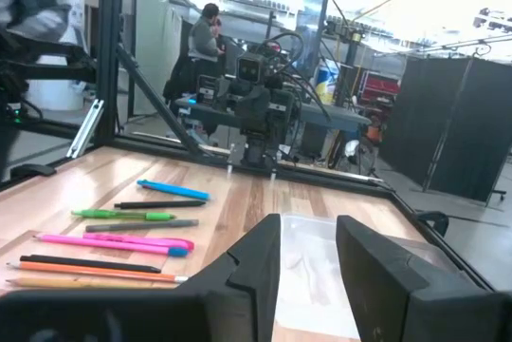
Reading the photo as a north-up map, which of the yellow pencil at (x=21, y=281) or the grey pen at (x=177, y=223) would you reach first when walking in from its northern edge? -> the grey pen
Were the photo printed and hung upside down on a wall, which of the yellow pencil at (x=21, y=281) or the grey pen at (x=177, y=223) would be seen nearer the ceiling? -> the yellow pencil
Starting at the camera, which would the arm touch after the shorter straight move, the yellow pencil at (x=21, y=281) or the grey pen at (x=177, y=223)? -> the yellow pencil
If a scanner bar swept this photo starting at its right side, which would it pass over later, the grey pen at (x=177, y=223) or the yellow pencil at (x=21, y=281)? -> the yellow pencil
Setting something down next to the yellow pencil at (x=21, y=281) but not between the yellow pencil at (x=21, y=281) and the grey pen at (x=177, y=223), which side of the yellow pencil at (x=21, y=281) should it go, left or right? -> left
